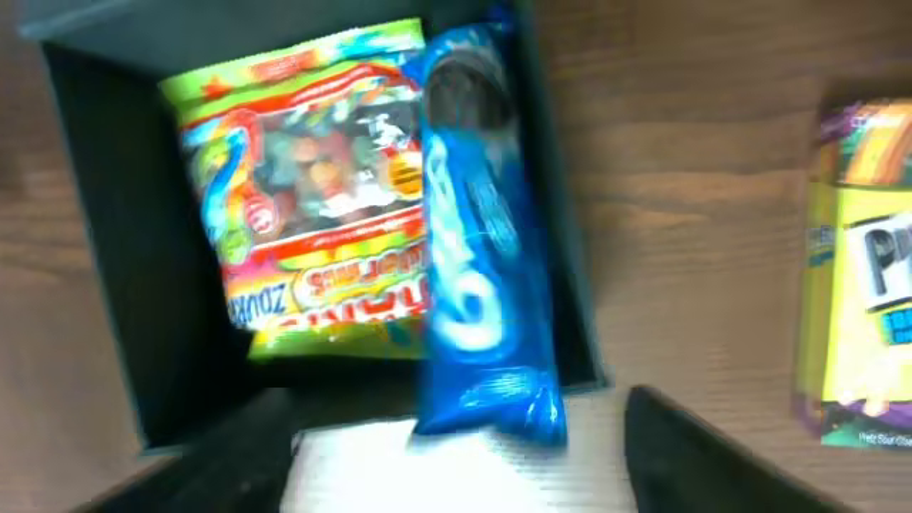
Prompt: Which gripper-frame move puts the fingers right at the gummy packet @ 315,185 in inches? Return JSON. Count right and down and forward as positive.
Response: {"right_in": -2.7, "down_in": -0.3, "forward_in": 5.8}

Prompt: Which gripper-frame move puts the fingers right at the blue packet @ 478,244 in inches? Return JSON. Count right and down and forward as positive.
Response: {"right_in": 0.4, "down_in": -0.1, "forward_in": 3.4}

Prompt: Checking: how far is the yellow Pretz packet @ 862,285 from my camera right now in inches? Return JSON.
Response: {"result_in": 7.5}

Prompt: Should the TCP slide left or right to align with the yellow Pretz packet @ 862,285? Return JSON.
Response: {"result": "right"}

